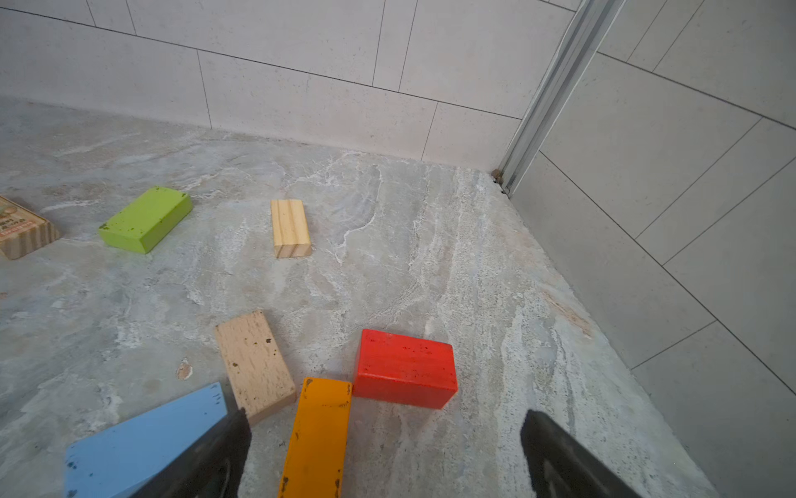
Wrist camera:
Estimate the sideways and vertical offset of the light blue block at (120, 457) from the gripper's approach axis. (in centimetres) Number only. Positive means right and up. -12.0, -4.2
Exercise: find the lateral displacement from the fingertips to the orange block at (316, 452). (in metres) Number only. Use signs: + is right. -0.033
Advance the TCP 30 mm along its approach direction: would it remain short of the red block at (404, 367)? Yes
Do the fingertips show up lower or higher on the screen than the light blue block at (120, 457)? Higher
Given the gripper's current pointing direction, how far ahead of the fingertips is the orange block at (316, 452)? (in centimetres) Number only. 2.7
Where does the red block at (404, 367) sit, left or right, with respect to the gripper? right
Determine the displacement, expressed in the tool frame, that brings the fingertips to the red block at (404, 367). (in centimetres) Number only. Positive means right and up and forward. 1.4, -3.7, 6.3
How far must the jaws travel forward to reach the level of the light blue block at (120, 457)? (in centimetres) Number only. 1.7
